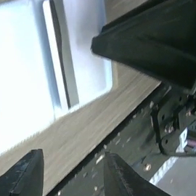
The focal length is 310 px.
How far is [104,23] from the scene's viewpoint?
0.866ft

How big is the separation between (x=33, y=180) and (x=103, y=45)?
141 mm

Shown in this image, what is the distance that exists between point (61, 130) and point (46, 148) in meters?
0.021

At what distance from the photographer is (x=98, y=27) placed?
0.843ft

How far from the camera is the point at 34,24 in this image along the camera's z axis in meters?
0.215

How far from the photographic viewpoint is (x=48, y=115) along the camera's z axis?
241 millimetres

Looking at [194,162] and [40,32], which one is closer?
[40,32]

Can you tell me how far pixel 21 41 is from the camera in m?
0.210

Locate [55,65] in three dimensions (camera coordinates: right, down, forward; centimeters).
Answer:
(-3.2, -2.4, 23.4)

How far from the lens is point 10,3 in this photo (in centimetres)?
19.9

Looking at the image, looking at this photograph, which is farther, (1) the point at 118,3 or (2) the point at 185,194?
(2) the point at 185,194

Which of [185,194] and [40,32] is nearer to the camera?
[40,32]

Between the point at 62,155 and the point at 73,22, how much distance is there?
0.118 m

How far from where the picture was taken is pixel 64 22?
0.230m

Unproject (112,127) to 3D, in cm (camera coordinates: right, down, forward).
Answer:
(1.5, 3.1, 32.9)

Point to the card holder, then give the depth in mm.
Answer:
(10,82), 210 mm

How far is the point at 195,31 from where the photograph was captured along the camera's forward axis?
211 millimetres

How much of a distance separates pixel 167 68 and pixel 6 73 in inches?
4.42
